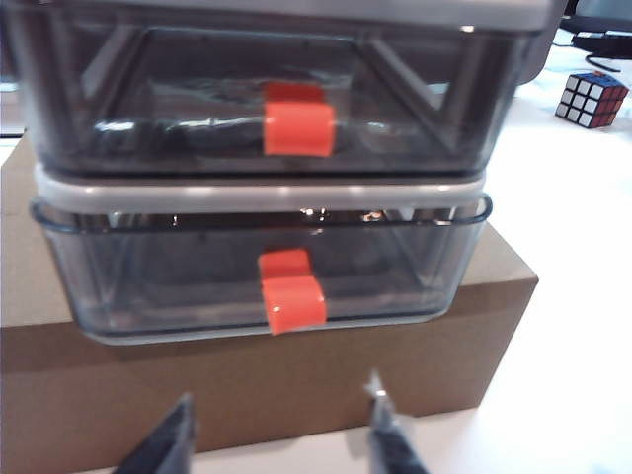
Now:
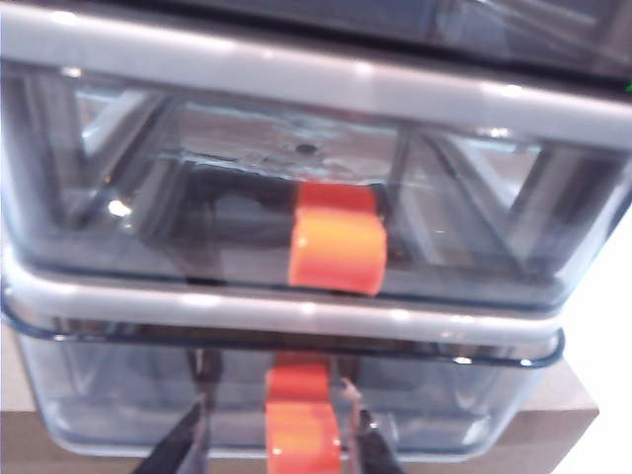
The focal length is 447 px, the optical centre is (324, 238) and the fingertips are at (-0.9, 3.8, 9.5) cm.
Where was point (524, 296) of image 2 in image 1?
[452, 164]
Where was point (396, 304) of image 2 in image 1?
[351, 181]
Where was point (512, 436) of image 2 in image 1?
[468, 307]
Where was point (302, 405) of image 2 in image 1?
[290, 278]
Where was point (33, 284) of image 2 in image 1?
[59, 188]
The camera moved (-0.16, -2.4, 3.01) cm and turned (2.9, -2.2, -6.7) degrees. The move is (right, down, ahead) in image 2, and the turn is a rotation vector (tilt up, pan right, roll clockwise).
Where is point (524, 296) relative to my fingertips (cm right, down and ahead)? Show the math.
Match in image 1: (452, 164)
Lens distortion: small
Without the rotation = (452, 164) rotated by (-2.9, 2.2, 6.7) degrees = (476, 203)
Disparity in y = 203 - 296 = -93 px
Pixels from centre = 203 - 238 = -35 px
Depth = (focal length * move down - pixels from centre * move ahead) / disparity = (447 * (-2.4) - (-35) * 3.01) / (-93) = (-1072.8 - (-105.35)) / (-93) = -967.45 / (-93) = 10.4 cm
Right of the camera = (x - centre x) * depth / focal length = (524 - 324) * 10.4 / 447 = 4.7 cm
Down from the camera = (y - centre y) * depth / focal length = (296 - 238) * 10.4 / 447 = 1.3 cm
Offset = (right, down, depth) - fingertips = (4.7, 1.3, 10.4) - (-0.9, 3.8, 9.5) = (5.6, -2.5, 0.9) cm
Between the fingers? no
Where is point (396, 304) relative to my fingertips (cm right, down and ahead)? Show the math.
Match in image 1: (351, 181)
Lens distortion: small
Without the rotation = (351, 181) rotated by (-2.9, 2.2, 6.7) degrees = (373, 208)
Disparity in y = 208 - 304 = -96 px
Pixels from centre = 208 - 238 = -30 px
Depth = (focal length * move down - pixels from centre * move ahead) / disparity = (447 * (-2.4) - (-30) * 3.01) / (-96) = (-1072.8 - (-90.3)) / (-96) = -982.5 / (-96) = 10.2 cm
Right of the camera = (x - centre x) * depth / focal length = (396 - 324) * 10.2 / 447 = 1.6 cm
Down from the camera = (y - centre y) * depth / focal length = (304 - 238) * 10.2 / 447 = 1.5 cm
Offset = (right, down, depth) - fingertips = (1.6, 1.5, 10.2) - (-0.9, 3.8, 9.5) = (2.5, -2.3, 0.7) cm
Between the fingers? no
